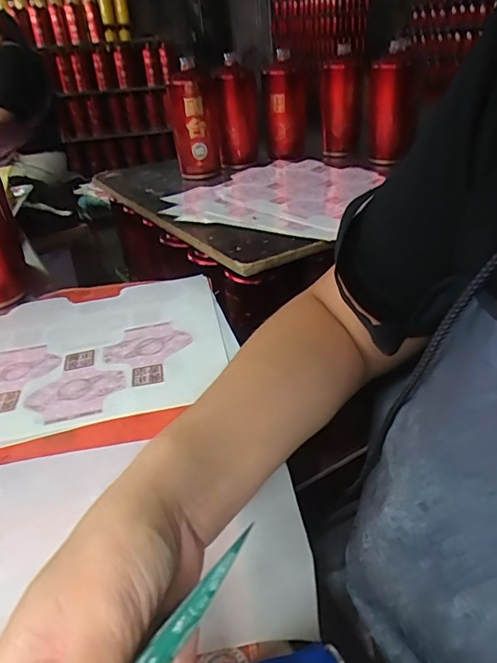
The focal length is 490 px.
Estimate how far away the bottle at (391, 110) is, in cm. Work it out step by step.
Edges: (391, 42), (391, 165)
Actual span ≈ 21.6 cm
Span in pixels = 165 - 42 = 123 px
Distance = focal length × actual span / span in pixels = 490 × 21.6 / 123 = 86.0 cm
